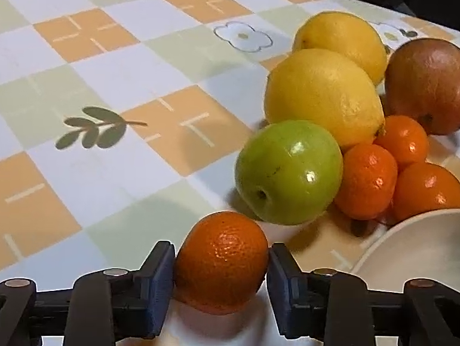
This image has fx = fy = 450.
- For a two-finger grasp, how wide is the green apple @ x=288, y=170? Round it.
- 0.05 m
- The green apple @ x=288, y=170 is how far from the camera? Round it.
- 0.18 m
